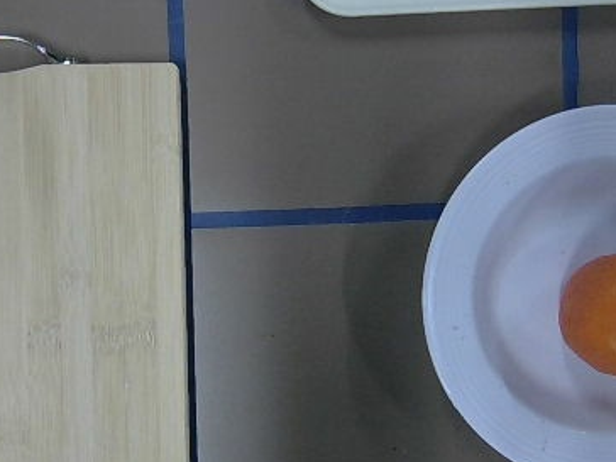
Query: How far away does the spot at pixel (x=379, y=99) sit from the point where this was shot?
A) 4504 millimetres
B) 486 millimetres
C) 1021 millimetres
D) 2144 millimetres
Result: B)
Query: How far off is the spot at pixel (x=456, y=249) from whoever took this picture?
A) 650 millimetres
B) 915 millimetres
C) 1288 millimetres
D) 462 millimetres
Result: D)
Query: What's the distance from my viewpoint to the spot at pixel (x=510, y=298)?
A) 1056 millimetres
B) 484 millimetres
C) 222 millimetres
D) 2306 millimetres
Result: B)
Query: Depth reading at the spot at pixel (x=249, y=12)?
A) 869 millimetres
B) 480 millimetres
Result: B)
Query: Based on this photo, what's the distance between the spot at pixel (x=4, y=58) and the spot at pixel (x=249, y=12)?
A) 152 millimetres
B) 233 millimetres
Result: A)
